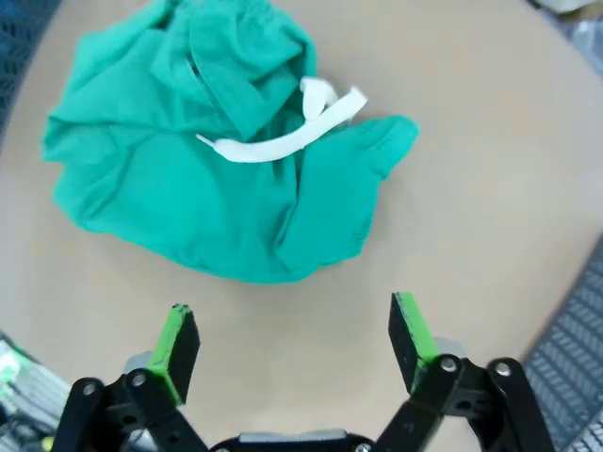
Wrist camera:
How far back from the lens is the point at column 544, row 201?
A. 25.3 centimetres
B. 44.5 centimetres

A

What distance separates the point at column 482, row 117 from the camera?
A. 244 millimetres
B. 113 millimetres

A

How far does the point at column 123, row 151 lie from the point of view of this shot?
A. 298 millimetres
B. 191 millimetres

B

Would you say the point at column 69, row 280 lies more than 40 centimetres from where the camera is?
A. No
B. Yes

A

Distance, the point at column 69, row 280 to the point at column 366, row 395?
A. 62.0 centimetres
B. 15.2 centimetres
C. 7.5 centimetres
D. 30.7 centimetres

D

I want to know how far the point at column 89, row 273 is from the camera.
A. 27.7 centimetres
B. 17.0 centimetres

A

